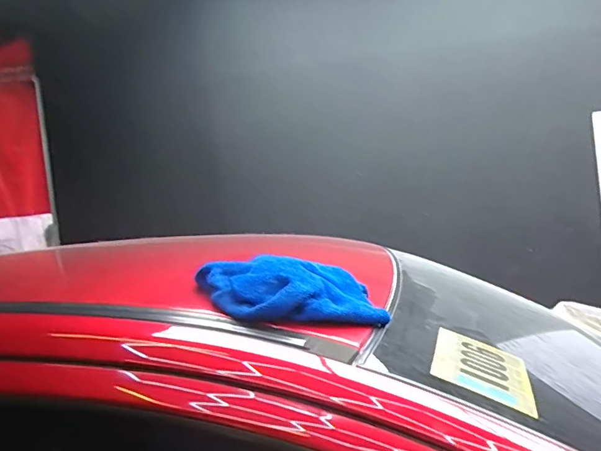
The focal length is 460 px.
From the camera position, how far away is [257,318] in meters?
0.50

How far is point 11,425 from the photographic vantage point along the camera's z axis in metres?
0.61

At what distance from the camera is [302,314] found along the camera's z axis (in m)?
0.50

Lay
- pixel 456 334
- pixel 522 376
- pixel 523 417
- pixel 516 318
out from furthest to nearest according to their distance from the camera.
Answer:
pixel 516 318, pixel 456 334, pixel 522 376, pixel 523 417

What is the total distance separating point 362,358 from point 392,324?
100 mm

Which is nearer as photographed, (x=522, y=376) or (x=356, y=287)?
(x=522, y=376)

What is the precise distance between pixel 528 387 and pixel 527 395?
2.2 cm

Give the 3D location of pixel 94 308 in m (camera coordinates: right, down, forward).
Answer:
(-0.236, 0.095, 0.526)

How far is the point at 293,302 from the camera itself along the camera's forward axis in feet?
1.64

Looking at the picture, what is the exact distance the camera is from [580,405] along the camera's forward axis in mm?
471

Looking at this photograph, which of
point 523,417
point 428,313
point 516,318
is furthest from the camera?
point 516,318

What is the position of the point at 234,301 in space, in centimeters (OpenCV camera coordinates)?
(-7.4, 8.6, 51.8)

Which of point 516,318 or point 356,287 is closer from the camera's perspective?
point 356,287

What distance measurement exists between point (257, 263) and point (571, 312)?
140.5 centimetres

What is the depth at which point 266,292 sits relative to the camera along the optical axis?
517 mm

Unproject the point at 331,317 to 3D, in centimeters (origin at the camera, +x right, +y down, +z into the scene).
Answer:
(3.4, 10.1, 50.6)

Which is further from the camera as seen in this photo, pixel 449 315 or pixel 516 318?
pixel 516 318

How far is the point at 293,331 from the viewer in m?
0.49

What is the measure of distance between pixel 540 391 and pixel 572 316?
4.190 ft

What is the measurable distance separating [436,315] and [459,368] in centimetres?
15.1

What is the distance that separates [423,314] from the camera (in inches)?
23.74

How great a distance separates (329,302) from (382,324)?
0.07m

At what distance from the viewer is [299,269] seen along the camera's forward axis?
22.18 inches
